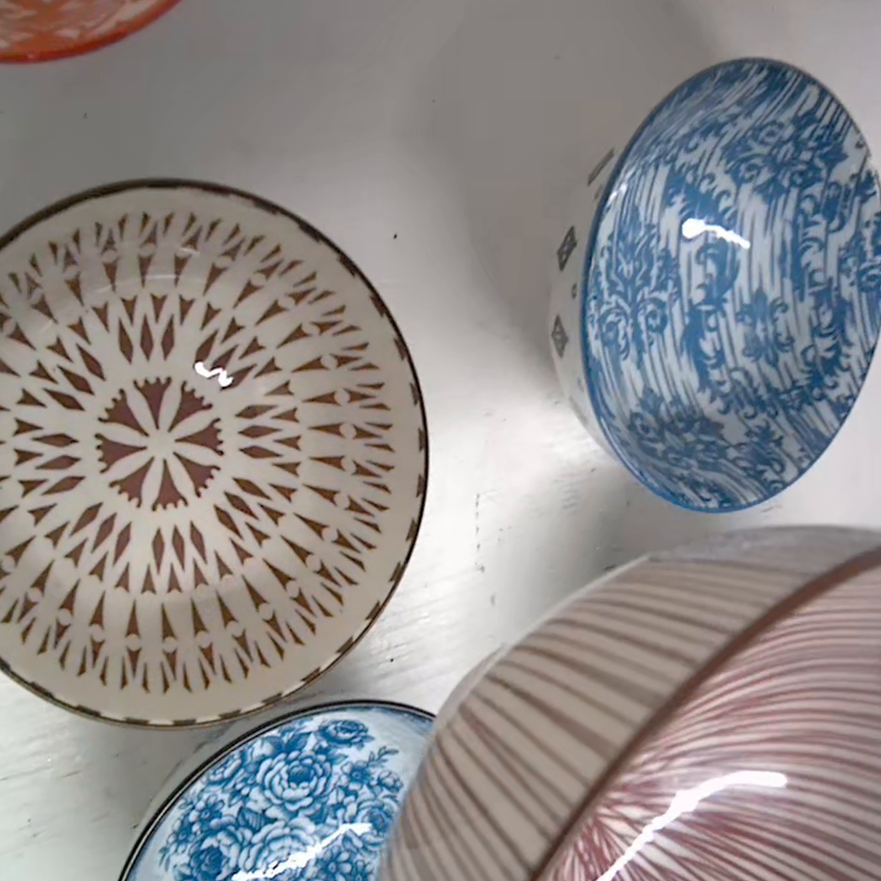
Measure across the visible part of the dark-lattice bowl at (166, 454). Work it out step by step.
Actual span ≈ 11.2 cm
Opposite edges: (164, 181), (164, 727)
Span in the image = 727 - 181 = 546 px
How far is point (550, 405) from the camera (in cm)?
28.6
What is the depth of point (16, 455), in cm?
20.0
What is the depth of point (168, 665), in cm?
20.7
